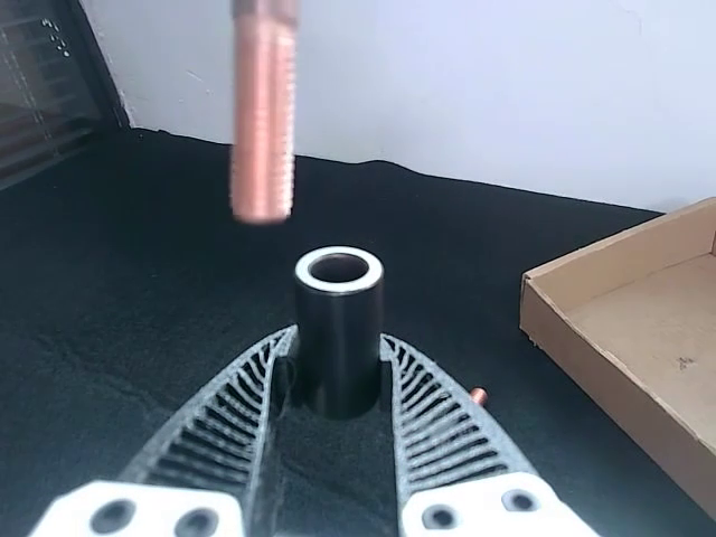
Please tell me the depth of the spot at pixel (557,471) as seen from the camera. 25.4 centimeters.
By how much does the camera's distance to the spot at pixel (427,36) exceed its distance to the spot at pixel (351,436)? 12.0 centimeters.
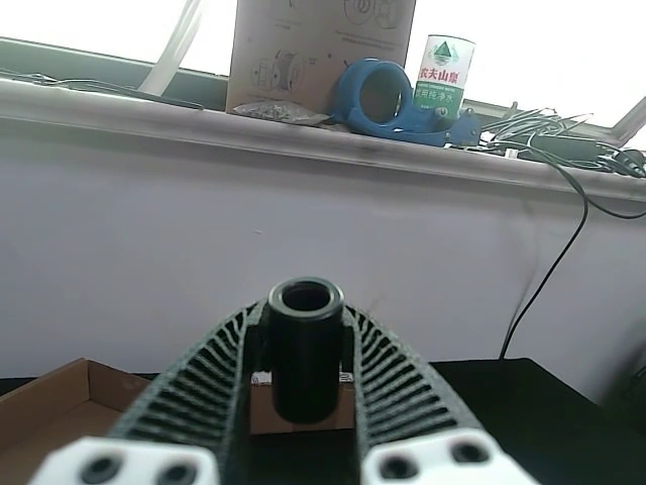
Please tell me the depth of the held sleeve at (303,355) as seen from the camera. 12.5 centimeters.
By how much does the camera's distance to the spot at pixel (306,22) exceed its distance to the spot at pixel (309,286)? 35.9 centimeters.
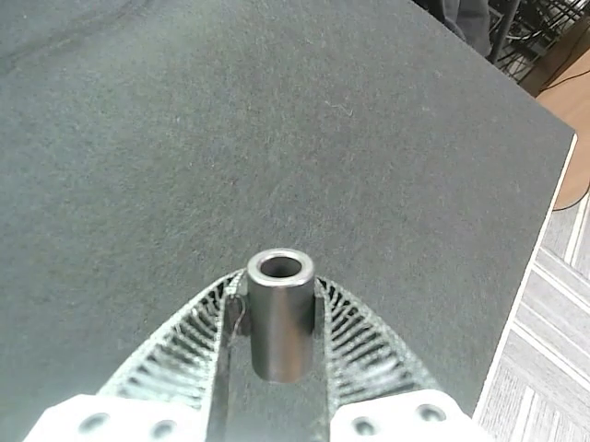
Please tell me the depth of the spot at pixel (556,140) as seen from the camera. 34.8 centimeters.
By how much does the camera's distance to the spot at pixel (170,271) exceed its distance to the spot at pixel (13,319)? 2.9 centimeters.
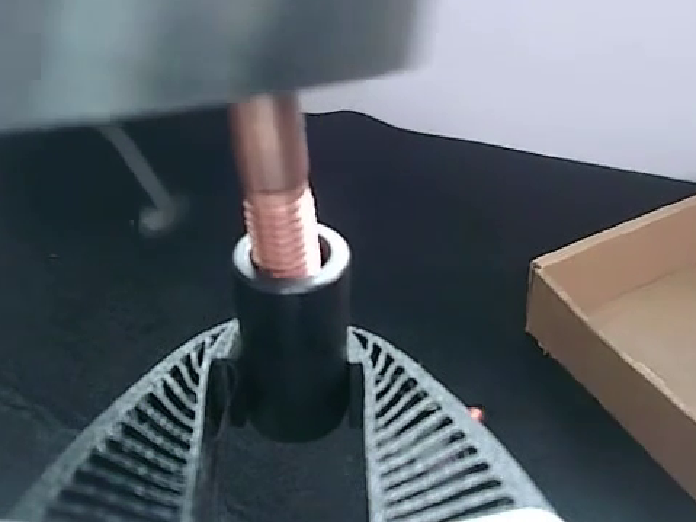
Please tell me the depth of the sleeve at (292,303) as seen from the camera. 10.6 centimeters.
By how much does the camera's distance to the spot at pixel (477,61) exceed its distance to the spot at pixel (621,16)? 5.7 centimeters.
